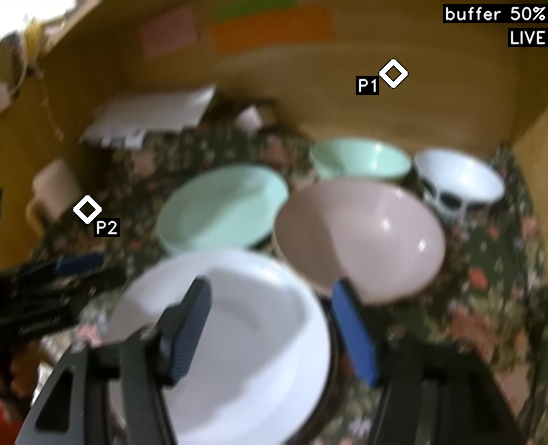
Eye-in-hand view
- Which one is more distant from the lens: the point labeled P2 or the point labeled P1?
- the point labeled P2
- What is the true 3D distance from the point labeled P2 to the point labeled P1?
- about 56.3 cm
